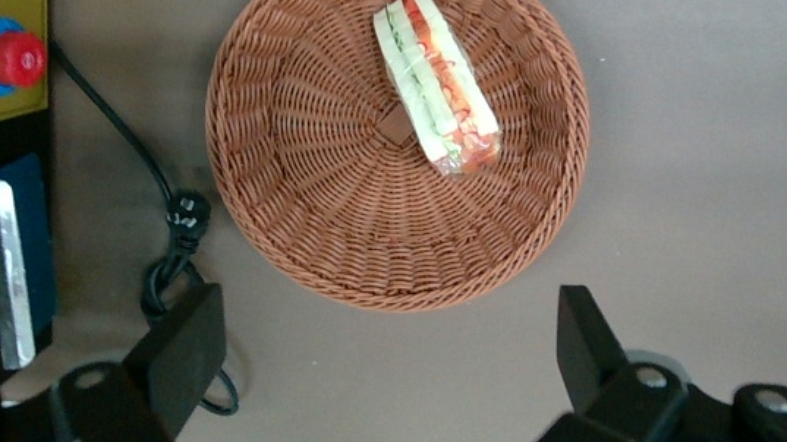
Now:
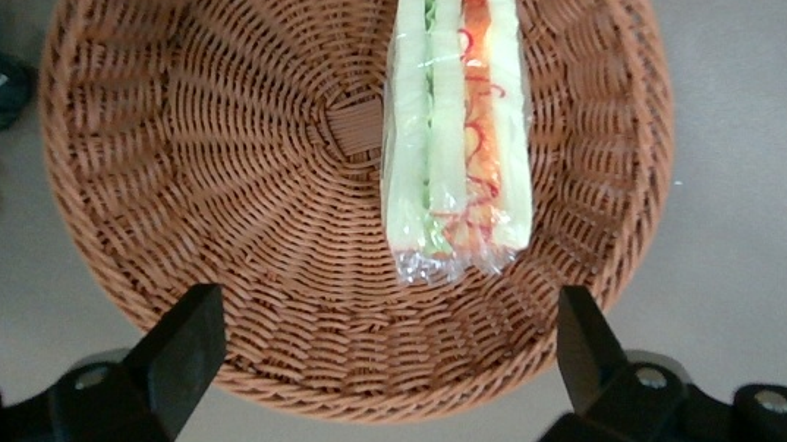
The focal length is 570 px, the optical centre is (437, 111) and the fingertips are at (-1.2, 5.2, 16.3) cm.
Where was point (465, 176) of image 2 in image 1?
[451, 112]
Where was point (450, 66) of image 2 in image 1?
[421, 63]
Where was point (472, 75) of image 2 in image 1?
[434, 62]
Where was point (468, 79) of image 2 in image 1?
[433, 65]
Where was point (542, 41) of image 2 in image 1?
[473, 22]
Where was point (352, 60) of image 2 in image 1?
[374, 90]
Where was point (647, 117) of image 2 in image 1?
[545, 35]
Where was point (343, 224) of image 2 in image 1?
[419, 186]
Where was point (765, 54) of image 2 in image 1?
out of view
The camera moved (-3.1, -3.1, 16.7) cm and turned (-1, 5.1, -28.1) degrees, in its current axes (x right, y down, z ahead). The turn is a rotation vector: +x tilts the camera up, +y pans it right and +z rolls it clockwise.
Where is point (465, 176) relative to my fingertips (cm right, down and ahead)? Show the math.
Match in image 1: (451, 112)
Lens distortion: small
Without the rotation = (451, 112) rotated by (1, -5.1, 28.1) degrees = (402, 97)
Disparity in y = 97 − 176 = -79 px
Pixels from centre = 97 − 111 = -14 px
Depth = (focal length × move down − pixels from centre × move ahead) / disparity = (570 × (-3.1) − (-14) × 16.7) / (-79) = (-1767 − (-233.8)) / (-79) = -1533.2 / (-79) = 19.4 cm
Right of the camera = (x − centre x) × depth / focal length = (465 − 437) × 19.4 / 570 = 1.0 cm
Down from the camera = (y − centre y) × depth / focal length = (176 − 111) × 19.4 / 570 = 2.2 cm
From the fingertips = (right, down, depth) − fingertips = (1.0, 2.2, 19.4) − (-1.2, 5.2, 16.3) = (2.2, -3.0, 3.1) cm
Between the fingers? no
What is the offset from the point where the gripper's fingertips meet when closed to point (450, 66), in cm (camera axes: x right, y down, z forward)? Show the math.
Match in image 1: (421, 63)
Lens distortion: small
Without the rotation = (421, 63) rotated by (1, -5.1, 28.1) degrees = (399, 39)
Disparity in x = 399 − 450 = -51 px
Pixels from centre = 399 − 437 = -38 px
Depth = (focal length × move right − pixels from centre × move ahead) / disparity = (570 × (-3.1) − (-38) × 16.7) / (-51) = (-1767 − (-634.6)) / (-51) = -1132.4 / (-51) = 22.2 cm
Right of the camera = (x − centre x) × depth / focal length = (450 − 437) × 22.2 / 570 = 0.5 cm
Down from the camera = (y − centre y) × depth / focal length = (66 − 111) × 22.2 / 570 = -1.8 cm
From the fingertips = (right, down, depth) − fingertips = (0.5, -1.8, 22.2) − (-1.2, 5.2, 16.3) = (1.7, -7.0, 5.9) cm
Between the fingers? no
